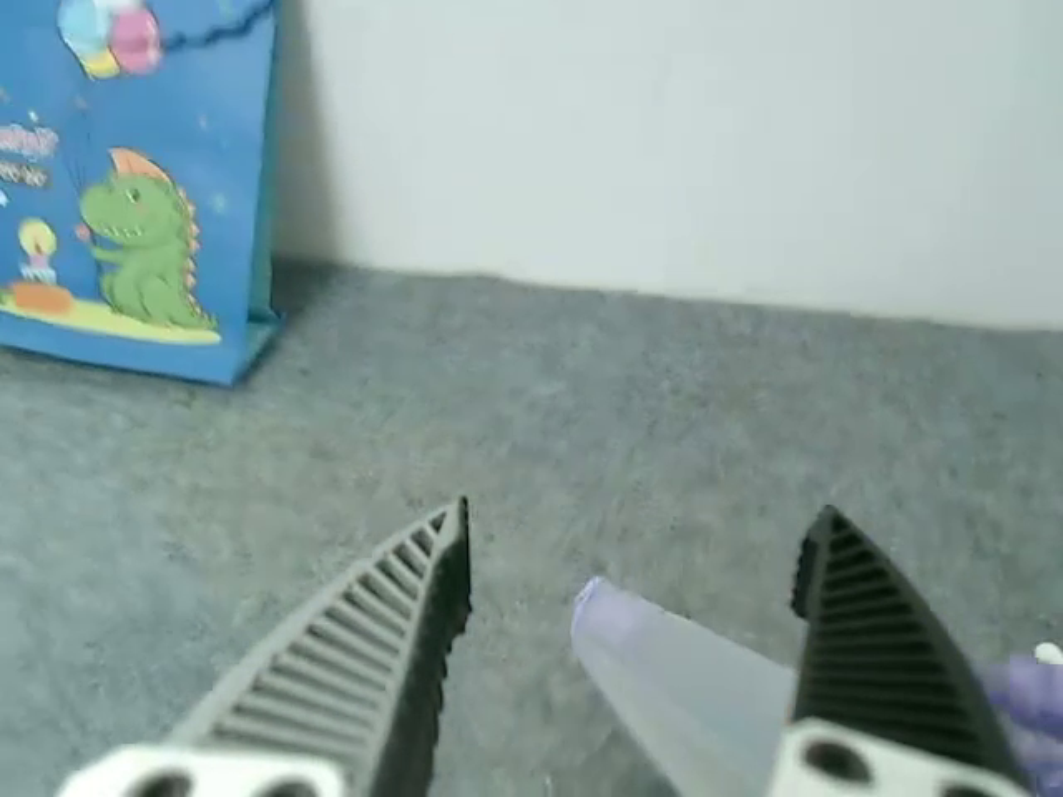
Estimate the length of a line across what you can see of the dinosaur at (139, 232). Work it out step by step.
True size ≈ 10.5 cm
Edges: (123, 149), (158, 323)
Size in the image = sqrt((158 - 123)^2 + (323 - 149)^2) = 177 px
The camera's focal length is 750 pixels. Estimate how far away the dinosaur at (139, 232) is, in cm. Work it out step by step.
Depth = focal length * true size / size in the image = 750 * 10.5 / 177 = 44.5 cm
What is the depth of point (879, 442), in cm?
45.8
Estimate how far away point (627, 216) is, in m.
0.530
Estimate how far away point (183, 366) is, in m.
0.468
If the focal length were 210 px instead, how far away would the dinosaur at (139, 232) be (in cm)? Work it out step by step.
Depth = focal length * true size / size in the image = 210 * 10.5 / 177 = 12.5 cm
